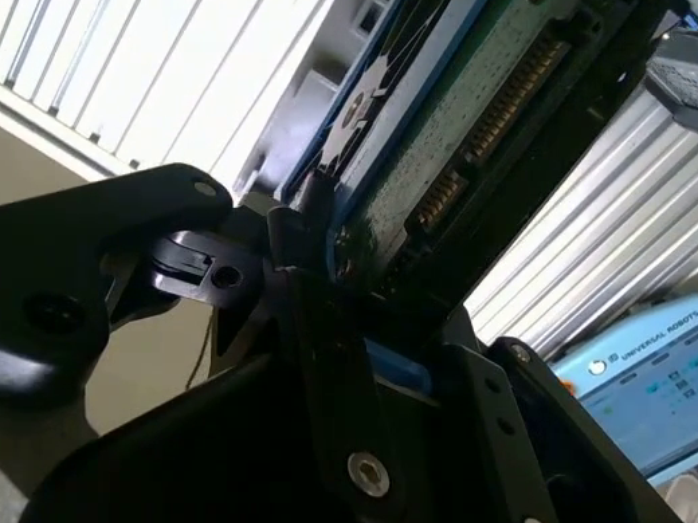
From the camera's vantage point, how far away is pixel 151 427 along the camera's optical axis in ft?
0.225

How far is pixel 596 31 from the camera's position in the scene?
0.301 feet

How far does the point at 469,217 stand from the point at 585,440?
0.155ft

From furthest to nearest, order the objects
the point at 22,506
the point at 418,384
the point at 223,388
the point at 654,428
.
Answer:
the point at 654,428, the point at 418,384, the point at 223,388, the point at 22,506

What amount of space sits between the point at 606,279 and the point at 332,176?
1.519 feet

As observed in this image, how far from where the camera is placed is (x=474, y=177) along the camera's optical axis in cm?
10.3

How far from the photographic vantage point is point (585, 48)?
0.093 m

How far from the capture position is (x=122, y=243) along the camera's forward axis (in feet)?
0.290

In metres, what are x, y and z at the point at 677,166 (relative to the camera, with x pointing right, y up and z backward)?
(0.290, 0.084, -0.473)

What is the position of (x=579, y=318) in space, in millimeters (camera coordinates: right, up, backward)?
(236, -58, -554)

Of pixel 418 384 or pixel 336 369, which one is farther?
pixel 418 384

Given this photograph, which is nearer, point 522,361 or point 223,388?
point 223,388

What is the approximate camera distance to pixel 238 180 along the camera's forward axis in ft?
1.547

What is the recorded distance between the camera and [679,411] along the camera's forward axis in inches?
22.67

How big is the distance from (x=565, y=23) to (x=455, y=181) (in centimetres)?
3.4

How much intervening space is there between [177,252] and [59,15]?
1.376ft

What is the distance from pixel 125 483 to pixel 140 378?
69.57 inches

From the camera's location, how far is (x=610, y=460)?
0.324ft

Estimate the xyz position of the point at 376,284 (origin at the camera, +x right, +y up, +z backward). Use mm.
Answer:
(6, -5, -111)

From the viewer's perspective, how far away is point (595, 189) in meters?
0.484

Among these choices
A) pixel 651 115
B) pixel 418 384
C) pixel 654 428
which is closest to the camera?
pixel 418 384

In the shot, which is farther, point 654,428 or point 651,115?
point 654,428

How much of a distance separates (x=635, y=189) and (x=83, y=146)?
50.2 centimetres
